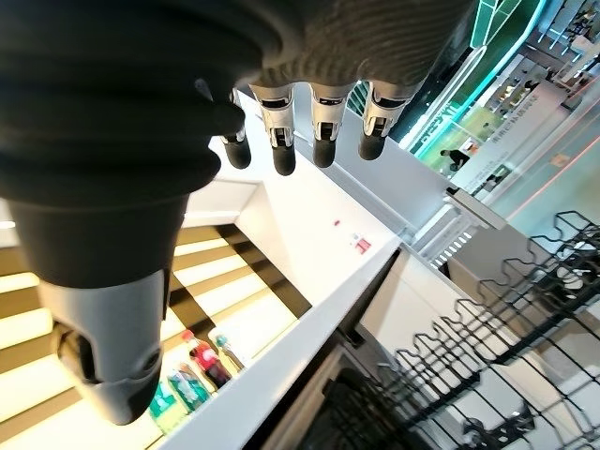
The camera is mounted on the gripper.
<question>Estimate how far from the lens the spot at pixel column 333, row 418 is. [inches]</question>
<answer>Approx. 16.4 inches</answer>
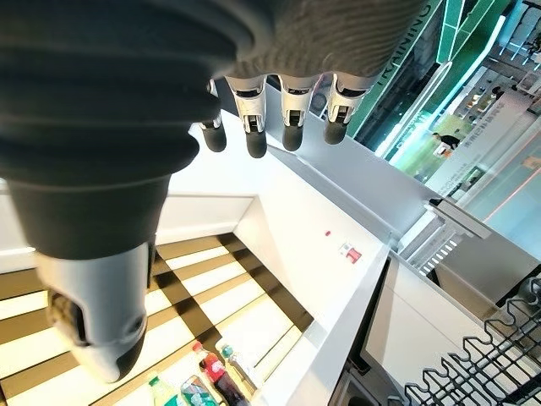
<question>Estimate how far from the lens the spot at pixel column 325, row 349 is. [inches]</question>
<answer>Approx. 15.3 inches</answer>
